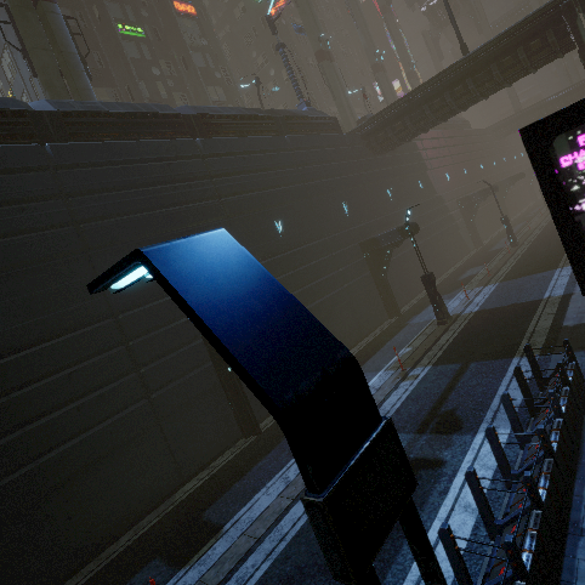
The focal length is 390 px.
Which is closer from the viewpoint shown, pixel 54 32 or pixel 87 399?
pixel 87 399

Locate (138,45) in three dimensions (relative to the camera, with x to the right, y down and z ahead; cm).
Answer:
(-1114, -1801, 2725)

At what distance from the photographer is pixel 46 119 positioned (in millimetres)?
12782

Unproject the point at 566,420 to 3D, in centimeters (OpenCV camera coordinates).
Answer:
(520, 240, 749)

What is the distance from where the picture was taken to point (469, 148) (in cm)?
4238

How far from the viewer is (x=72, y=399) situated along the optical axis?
37.4 feet

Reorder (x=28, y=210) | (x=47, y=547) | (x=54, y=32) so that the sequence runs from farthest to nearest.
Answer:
(x=54, y=32) > (x=28, y=210) > (x=47, y=547)

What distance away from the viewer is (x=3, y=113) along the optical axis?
39.3 ft

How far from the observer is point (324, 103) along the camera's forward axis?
45.8m

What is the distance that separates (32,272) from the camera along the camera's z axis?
1143 centimetres

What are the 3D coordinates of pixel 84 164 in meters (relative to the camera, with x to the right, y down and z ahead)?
(-7.04, -4.38, 12.95)

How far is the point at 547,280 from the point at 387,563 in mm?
16236

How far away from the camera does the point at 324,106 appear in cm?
4494

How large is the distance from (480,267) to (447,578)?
24.5 meters

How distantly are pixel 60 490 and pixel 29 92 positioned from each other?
2352cm

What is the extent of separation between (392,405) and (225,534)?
597 centimetres

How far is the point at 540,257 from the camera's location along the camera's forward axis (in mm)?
22986

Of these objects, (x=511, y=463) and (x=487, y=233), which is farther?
(x=487, y=233)

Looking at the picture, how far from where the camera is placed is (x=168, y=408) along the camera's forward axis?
43.1 ft

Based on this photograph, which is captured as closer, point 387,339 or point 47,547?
point 47,547

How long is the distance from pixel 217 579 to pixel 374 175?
2389 centimetres

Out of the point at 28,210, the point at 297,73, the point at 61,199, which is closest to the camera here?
the point at 28,210

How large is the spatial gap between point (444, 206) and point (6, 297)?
3201 cm
